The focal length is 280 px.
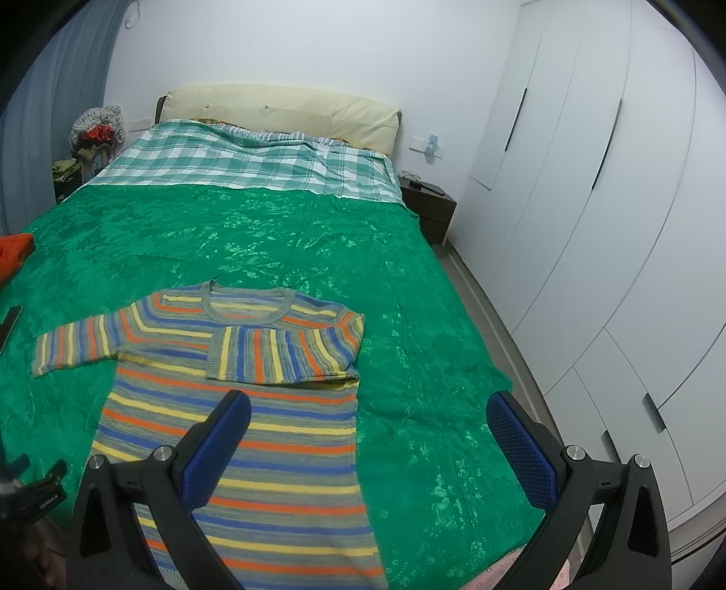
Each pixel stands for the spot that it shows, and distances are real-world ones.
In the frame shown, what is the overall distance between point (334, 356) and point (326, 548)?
0.283 meters

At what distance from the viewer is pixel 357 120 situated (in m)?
1.411

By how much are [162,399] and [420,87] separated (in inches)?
82.25

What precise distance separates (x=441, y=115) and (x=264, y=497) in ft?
7.075

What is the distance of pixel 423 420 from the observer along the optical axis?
0.380 metres

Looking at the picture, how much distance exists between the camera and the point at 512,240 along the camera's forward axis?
4.506 feet

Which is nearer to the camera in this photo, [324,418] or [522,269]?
[324,418]

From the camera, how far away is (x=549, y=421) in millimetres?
959

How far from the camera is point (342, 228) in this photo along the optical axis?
0.833 metres

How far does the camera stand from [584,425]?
2.501 ft

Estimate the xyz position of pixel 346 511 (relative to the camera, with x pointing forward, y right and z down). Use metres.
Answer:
(0.261, -0.024, 0.229)

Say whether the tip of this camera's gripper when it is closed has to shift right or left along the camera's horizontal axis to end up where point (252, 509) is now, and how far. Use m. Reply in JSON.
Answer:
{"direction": "left", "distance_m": 0.130}

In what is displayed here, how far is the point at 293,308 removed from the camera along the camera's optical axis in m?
0.505

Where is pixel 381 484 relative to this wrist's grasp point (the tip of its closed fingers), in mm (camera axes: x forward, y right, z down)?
(168, 16, 177)

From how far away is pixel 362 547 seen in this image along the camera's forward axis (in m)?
0.226

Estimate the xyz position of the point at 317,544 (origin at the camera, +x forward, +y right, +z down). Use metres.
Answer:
(0.221, -0.055, 0.254)

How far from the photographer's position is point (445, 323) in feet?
1.796

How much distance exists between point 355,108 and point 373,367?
1.635 m

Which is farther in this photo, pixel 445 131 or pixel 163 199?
pixel 445 131

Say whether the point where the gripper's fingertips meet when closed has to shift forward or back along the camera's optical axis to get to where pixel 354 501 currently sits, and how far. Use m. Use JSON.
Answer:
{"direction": "forward", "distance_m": 0.143}

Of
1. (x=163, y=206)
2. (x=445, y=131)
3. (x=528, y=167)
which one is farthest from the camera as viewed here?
(x=445, y=131)

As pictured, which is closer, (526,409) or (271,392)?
(271,392)

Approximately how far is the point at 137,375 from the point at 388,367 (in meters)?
0.404

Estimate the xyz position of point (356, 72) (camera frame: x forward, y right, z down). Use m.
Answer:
(1.307, -0.073, -1.551)

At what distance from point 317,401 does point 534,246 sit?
131.1cm

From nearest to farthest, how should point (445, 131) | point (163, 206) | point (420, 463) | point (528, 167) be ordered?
point (420, 463) < point (163, 206) < point (528, 167) < point (445, 131)

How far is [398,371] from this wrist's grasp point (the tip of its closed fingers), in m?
0.320
